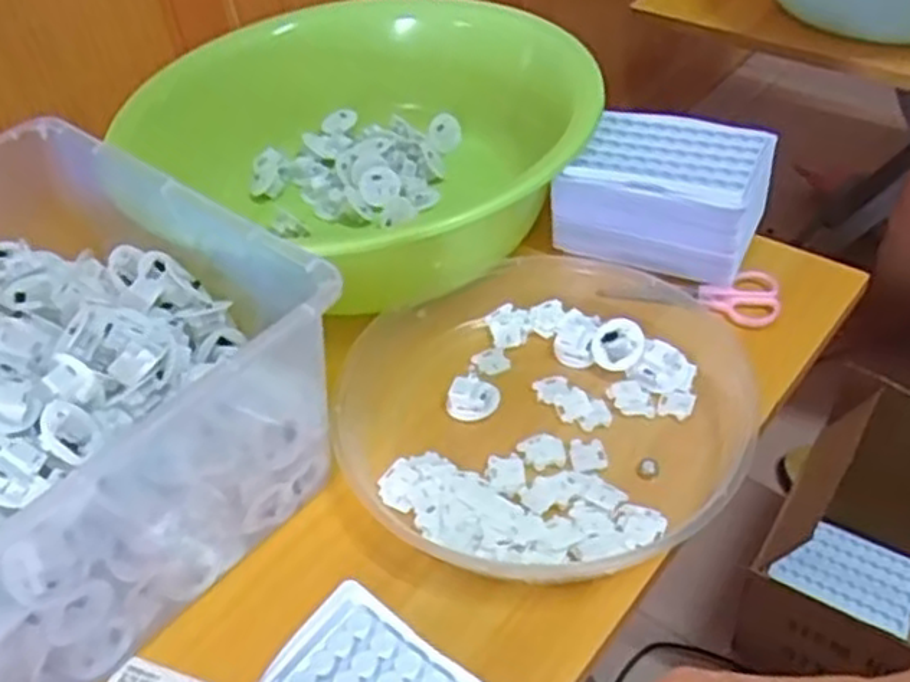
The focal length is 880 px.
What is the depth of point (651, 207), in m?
0.585
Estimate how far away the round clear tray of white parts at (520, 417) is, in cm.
52.1
